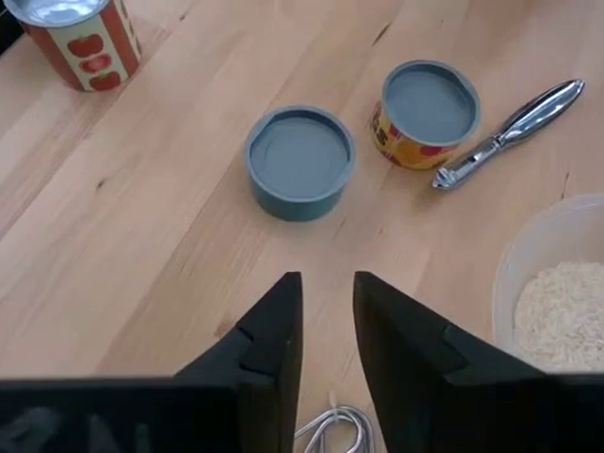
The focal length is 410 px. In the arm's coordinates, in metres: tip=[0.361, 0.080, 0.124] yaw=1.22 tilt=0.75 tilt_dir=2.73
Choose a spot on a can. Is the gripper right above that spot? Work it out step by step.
Can: pixel (427, 113)
Where the gripper would land: (297, 347)
Gap right in the image ~ 0.080 m
Gap up in the image ~ 0.139 m
Image right, in the arm's axes = (cos(yaw), sin(yaw)) = (cos(1.22), sin(1.22)) = (0.344, 0.939)
Image up, in the arm's axes = (-sin(yaw), cos(yaw)) = (-0.939, 0.344)
Move = gap right * image right + gap up * image up = 0.080 * (0.344, 0.939) + 0.139 * (-0.939, 0.344) = (-0.103, 0.123) m
New position = tip + move = (0.361, 0.080) + (-0.103, 0.123) = (0.258, 0.203) m
Length of the move = sqrt((-0.103)**2 + 0.123**2) = 0.160 m
Lined up (within 0.02 m)? 0.160 >= 0.02, so no
